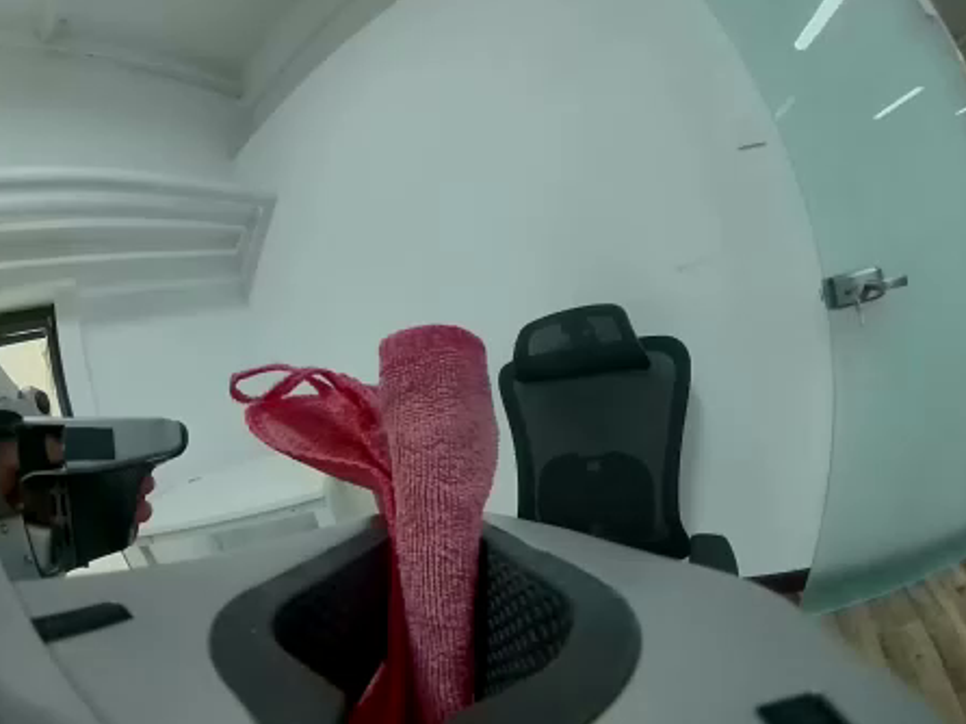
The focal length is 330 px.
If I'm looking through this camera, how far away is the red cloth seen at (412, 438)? Close to 82 mm.
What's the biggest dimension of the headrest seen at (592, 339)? 314 mm end to end.
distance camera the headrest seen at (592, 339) It's 779 mm away.
